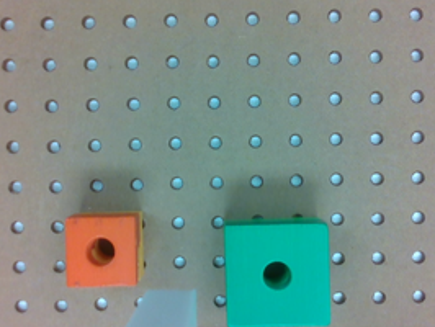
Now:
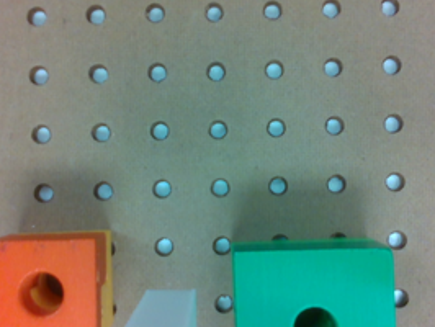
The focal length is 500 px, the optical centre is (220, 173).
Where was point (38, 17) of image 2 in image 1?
[91, 63]
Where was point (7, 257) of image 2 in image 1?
[78, 228]
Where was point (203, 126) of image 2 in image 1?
[205, 140]
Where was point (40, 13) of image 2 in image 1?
[92, 61]
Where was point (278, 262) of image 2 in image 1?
[253, 233]
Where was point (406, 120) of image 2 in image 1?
[345, 136]
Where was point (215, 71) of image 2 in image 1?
[213, 101]
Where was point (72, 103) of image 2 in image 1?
[115, 124]
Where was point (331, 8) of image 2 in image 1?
[294, 58]
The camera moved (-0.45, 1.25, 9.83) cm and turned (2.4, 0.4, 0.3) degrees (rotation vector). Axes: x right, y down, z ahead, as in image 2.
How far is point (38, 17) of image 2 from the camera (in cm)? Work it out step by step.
Same point in image 1: (91, 63)
Lens distortion: small
Corrected for the turn = (91, 63) rotated by (-2.4, -0.4, -0.3) degrees = (88, 85)
Shift in y = 85 - 17 = 68 px
Pixels from centre = 85 - 173 = -88 px
Depth = (focal length · move down - pixels from centre · move ahead) / shift = (500 · 1.25 - (-88) · 9.83) / 68 = (625 - (-865.04)) / 68 = 1490.04 / 68 = 21.9 cm
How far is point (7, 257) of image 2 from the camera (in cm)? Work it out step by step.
Same point in image 1: (78, 228)
Lens distortion: small
Corrected for the turn = (78, 228) rotated by (-2.4, -0.4, -0.3) degrees = (74, 250)
Shift in x = 74 - 7 = 67 px
Pixels from centre = 74 - 220 = -146 px
Depth = (focal length · move right - pixels from centre · move ahead) / shift = (500 · (-0.45) - (-146) · 9.83) / 67 = (-225 - (-1435.18)) / 67 = 1210.18 / 67 = 18.1 cm
